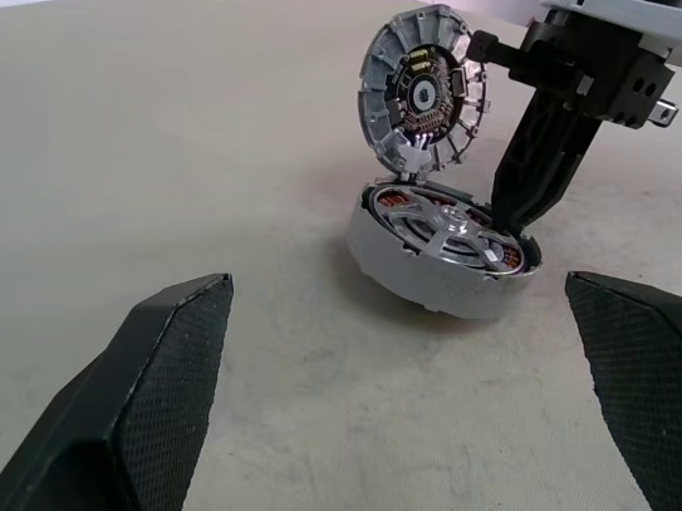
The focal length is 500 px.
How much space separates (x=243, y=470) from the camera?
0.175 metres

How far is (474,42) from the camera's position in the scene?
8.39 inches

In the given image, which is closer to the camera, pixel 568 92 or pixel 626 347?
pixel 626 347

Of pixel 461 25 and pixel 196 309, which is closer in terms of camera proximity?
pixel 196 309

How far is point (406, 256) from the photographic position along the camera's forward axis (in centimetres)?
21.1

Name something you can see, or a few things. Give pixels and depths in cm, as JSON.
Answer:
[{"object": "motor housing", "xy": [396, 265], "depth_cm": 21.5}, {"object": "lid", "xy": [425, 91], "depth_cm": 24.6}]

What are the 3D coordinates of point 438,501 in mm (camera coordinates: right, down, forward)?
(35, 87, 172)

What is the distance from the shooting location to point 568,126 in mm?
219

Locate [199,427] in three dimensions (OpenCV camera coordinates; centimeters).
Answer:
(-2.4, 2.9, 8.3)

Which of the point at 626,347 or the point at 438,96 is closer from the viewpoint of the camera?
the point at 626,347

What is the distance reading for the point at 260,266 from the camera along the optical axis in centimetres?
25.1

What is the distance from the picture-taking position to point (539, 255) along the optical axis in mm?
234

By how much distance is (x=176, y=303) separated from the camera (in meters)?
0.078

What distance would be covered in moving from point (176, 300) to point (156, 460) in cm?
2.4

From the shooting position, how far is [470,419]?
0.197 meters

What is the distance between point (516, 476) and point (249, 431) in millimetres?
101

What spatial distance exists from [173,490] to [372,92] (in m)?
0.204

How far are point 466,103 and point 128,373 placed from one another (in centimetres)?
23.2
